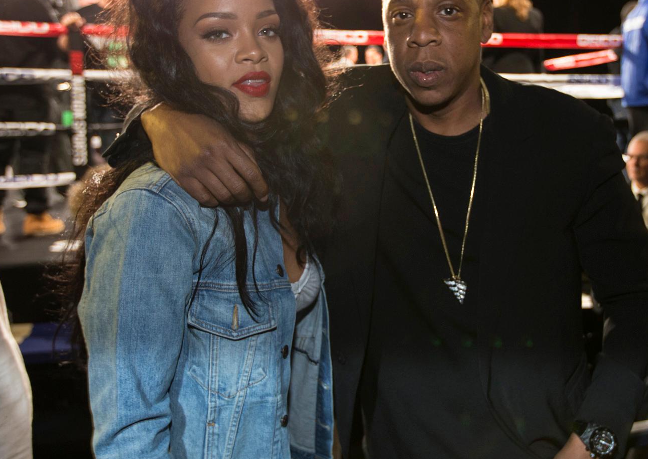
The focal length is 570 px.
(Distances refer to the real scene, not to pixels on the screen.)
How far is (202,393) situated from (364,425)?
71cm

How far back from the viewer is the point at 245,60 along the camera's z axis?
1.29m

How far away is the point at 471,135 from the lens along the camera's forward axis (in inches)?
64.7

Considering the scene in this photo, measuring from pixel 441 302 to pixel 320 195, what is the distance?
443 millimetres

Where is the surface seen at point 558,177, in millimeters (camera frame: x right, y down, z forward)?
(620, -141, 1518)

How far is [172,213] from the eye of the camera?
108cm

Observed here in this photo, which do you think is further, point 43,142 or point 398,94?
point 43,142

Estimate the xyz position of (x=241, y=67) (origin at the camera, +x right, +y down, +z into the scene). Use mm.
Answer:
(-194, -379, 1293)

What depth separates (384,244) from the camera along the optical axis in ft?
5.25

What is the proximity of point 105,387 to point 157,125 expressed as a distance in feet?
1.81

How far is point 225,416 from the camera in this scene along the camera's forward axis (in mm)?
1209

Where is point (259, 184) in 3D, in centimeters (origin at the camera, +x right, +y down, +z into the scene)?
(-13, -9, 116)

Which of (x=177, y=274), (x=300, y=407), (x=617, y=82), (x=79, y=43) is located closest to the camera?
(x=177, y=274)

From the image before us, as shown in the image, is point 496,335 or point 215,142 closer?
point 215,142

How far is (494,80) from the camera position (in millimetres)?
1681

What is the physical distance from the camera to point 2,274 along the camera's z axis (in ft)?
10.6

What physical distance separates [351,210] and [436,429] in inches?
24.6

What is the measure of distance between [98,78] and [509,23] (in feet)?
11.6

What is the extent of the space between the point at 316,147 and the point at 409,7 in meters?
0.53

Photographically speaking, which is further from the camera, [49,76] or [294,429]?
[49,76]

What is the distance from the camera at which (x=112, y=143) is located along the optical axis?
4.15 ft

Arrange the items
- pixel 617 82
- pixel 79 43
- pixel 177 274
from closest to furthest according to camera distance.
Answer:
pixel 177 274 → pixel 79 43 → pixel 617 82

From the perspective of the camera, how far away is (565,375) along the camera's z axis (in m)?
1.57
